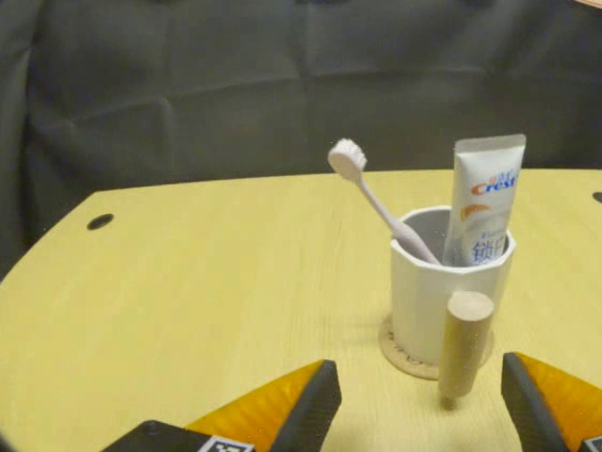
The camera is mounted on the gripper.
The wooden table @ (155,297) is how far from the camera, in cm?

36.5 cm

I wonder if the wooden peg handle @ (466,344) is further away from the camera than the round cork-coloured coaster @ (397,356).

Nope

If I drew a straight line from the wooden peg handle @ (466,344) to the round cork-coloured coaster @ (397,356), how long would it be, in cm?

9.7 cm

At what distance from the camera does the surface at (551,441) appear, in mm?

60 mm

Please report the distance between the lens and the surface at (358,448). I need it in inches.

7.0 in

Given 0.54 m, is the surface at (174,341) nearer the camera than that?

Yep

